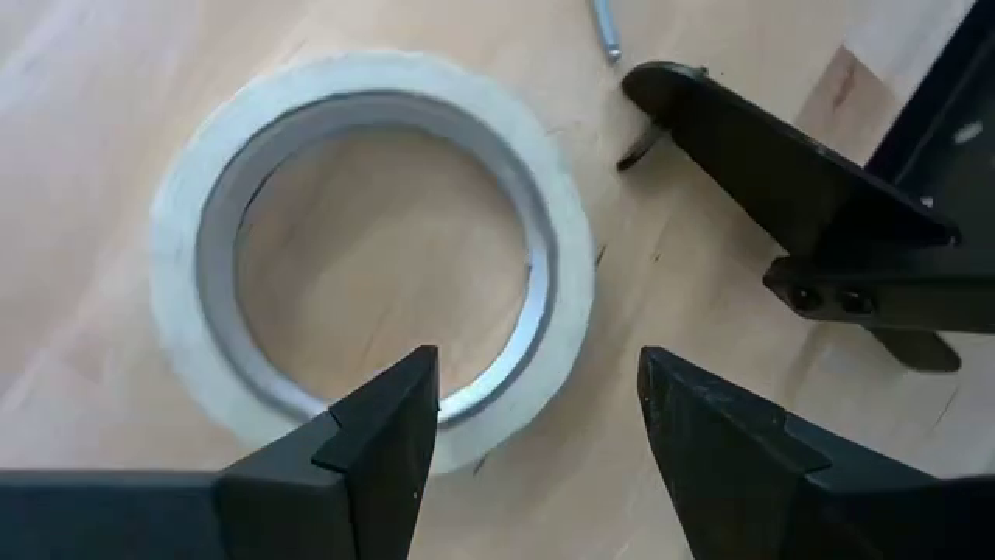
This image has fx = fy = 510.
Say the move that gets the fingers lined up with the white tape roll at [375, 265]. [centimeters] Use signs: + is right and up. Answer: [-4.3, +1.5]
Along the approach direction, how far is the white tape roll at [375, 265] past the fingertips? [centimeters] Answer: 2.8
